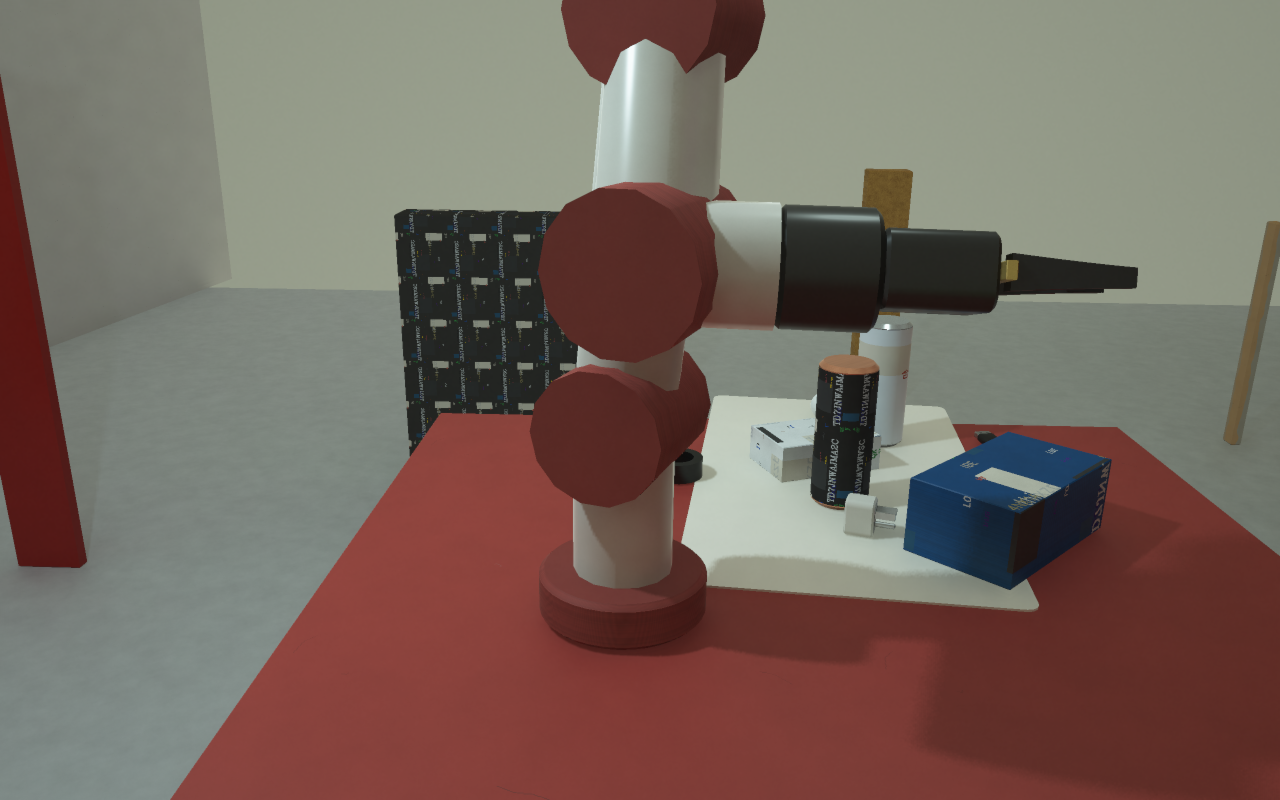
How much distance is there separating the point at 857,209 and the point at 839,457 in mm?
381

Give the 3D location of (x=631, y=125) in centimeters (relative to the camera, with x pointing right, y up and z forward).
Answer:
(-0.5, 15.1, 54.9)

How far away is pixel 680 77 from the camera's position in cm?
55.2

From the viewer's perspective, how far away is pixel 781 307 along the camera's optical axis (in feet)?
1.76

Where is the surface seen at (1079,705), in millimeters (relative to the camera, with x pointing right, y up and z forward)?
(277, -193, 628)

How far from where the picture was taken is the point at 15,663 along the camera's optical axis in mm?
2006

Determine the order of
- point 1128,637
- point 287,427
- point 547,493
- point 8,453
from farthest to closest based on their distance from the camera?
point 287,427, point 8,453, point 547,493, point 1128,637

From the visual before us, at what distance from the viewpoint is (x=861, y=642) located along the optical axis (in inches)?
27.37

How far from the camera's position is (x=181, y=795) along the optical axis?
1.775 feet

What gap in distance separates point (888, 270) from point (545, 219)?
2181 millimetres

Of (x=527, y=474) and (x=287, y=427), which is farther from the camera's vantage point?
(x=287, y=427)

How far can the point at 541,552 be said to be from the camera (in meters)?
0.82

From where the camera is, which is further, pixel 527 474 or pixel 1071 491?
pixel 527 474

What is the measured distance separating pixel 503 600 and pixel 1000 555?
38.0cm

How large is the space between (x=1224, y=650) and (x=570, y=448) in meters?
0.47

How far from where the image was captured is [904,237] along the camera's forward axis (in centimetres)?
52.1

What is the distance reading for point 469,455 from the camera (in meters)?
1.03
